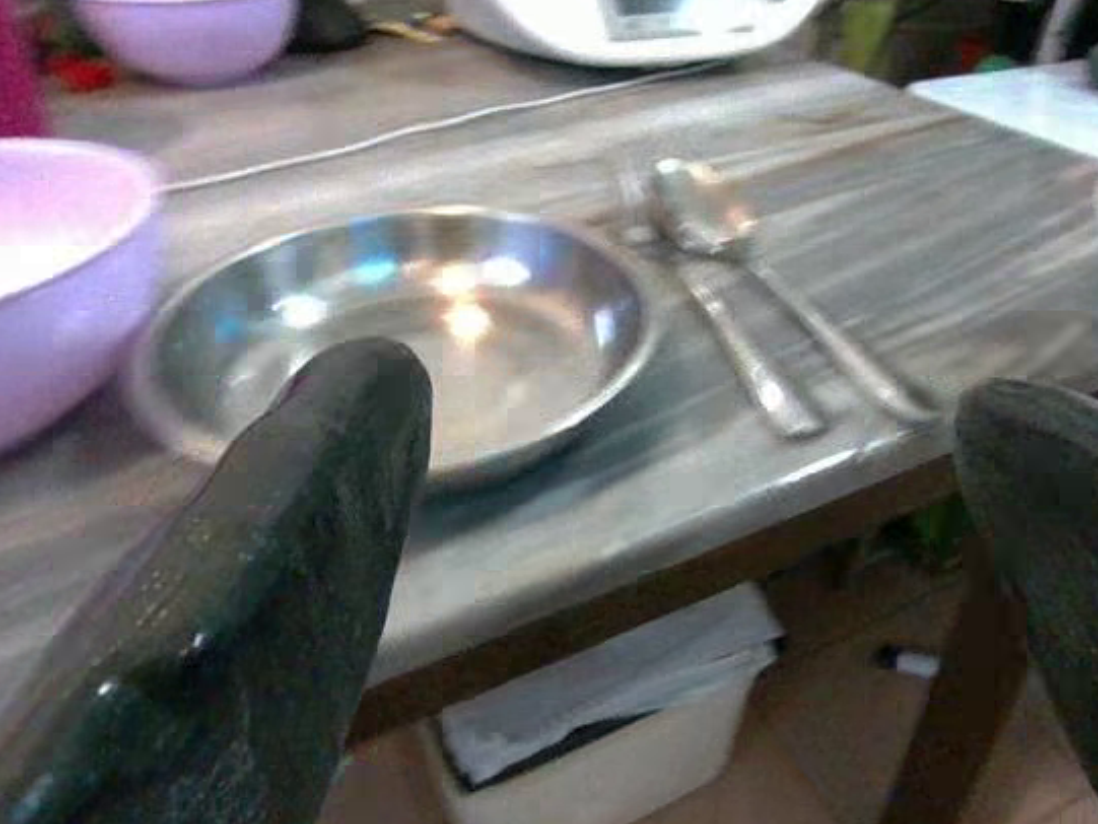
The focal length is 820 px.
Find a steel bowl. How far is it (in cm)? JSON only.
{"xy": [526, 317], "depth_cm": 30.5}
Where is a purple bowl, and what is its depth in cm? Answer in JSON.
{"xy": [72, 206], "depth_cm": 29.2}
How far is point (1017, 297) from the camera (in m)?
0.350
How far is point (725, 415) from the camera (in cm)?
27.6
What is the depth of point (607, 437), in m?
0.263
